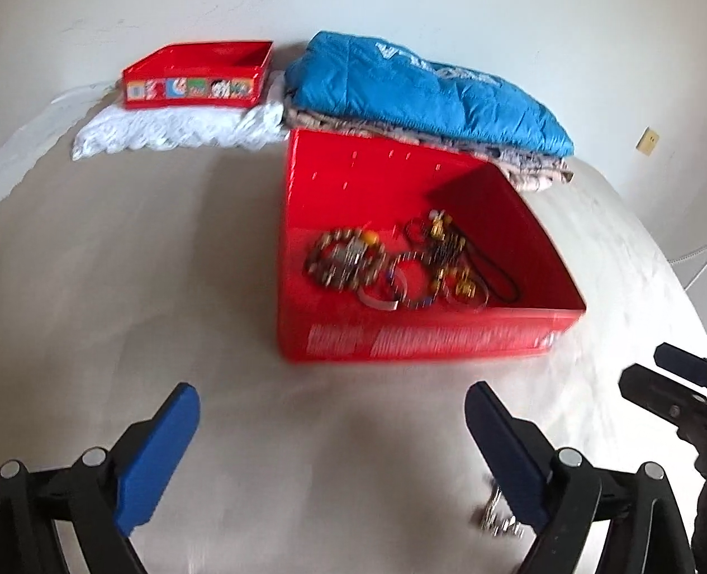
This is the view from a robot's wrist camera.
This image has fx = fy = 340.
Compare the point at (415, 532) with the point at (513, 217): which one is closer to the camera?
the point at (415, 532)
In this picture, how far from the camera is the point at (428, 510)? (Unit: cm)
18.6 centimetres
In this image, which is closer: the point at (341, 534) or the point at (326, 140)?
the point at (341, 534)
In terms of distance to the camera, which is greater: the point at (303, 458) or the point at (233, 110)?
the point at (233, 110)
